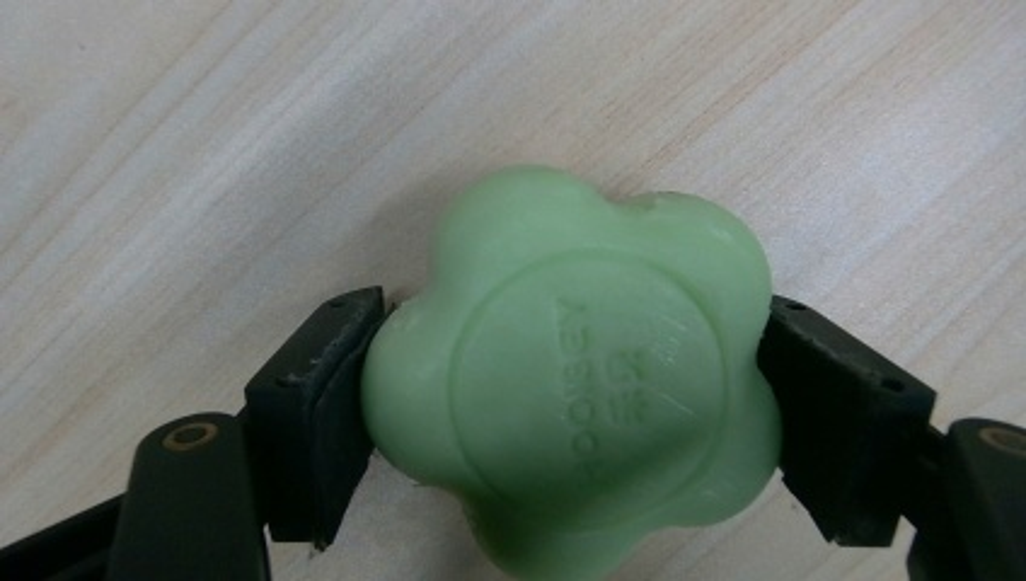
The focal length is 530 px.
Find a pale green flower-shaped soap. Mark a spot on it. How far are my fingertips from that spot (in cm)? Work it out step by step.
Where the fingertips would meet: at (557, 325), depth ≈ 11.4 cm
Pale green flower-shaped soap: at (567, 395), depth ≈ 7.0 cm
Ahead = object depth - fingertip depth = 7.0 - 11.4 = -4.4 cm
Right of the fingertips ≈ -0.2 cm
Down from the fingertips ≈ 0.7 cm
Total distance = √(ahead² + right² + down²) = √((-4.4)² + (-0.2)² + 0.7²) = 4.5 cm
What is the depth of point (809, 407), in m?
0.075
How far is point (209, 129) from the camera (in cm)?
10.1
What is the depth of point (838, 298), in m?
0.110
